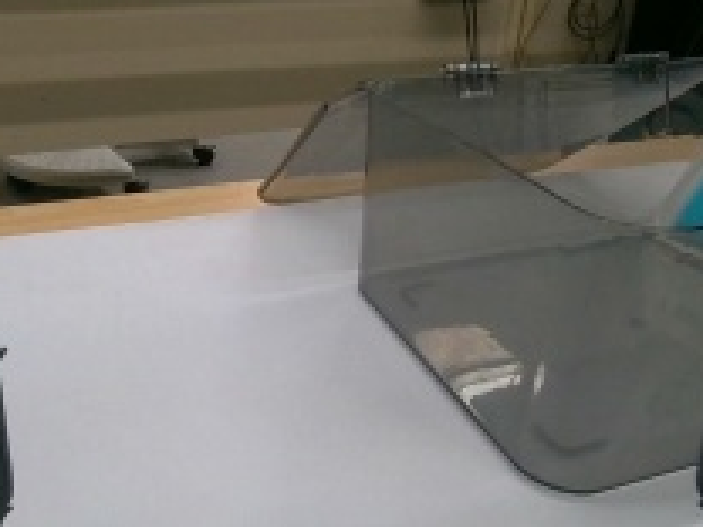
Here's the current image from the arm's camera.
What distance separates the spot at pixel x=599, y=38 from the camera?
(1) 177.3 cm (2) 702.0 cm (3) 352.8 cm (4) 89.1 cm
(1)
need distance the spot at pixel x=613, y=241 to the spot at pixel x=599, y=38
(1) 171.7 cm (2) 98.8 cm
(1)
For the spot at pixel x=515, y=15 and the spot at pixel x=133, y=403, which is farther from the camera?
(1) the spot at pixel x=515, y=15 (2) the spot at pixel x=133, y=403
(1)
